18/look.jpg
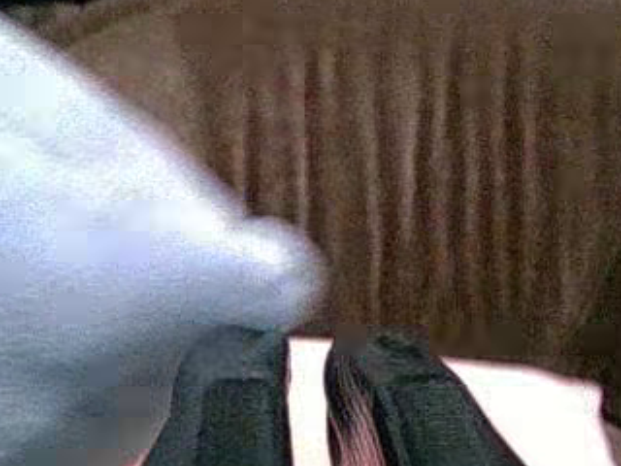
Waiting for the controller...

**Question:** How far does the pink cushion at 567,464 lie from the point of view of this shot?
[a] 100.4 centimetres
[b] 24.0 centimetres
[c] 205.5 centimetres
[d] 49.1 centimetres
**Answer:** [d]

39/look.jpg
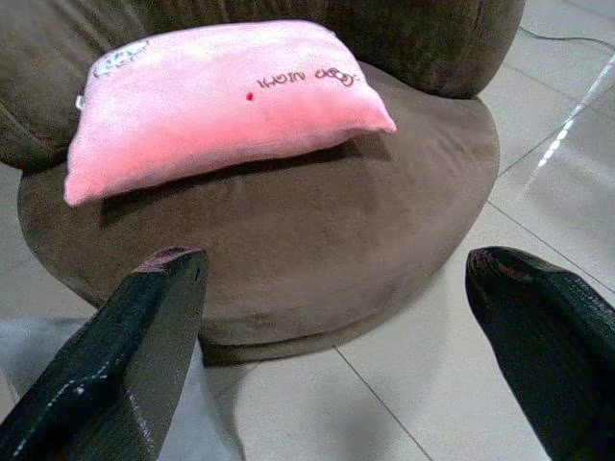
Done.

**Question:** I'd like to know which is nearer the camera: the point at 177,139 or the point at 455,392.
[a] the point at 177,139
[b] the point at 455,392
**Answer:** [a]

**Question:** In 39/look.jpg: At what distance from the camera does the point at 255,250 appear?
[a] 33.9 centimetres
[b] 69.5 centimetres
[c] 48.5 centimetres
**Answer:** [c]

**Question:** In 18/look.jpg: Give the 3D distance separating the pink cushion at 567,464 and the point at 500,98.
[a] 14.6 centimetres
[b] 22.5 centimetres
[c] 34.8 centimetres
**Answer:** [c]

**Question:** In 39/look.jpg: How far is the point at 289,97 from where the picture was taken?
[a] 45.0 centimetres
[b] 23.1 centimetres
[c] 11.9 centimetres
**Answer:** [a]

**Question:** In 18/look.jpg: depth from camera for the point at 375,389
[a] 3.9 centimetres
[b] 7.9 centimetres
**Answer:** [b]

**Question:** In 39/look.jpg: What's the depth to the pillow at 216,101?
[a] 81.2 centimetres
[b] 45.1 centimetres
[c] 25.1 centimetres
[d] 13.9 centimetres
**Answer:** [b]

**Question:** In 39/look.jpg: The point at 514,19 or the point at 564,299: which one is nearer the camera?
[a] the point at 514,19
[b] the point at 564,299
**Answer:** [b]

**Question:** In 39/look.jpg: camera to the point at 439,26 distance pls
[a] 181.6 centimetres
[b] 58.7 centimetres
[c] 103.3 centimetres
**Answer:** [b]

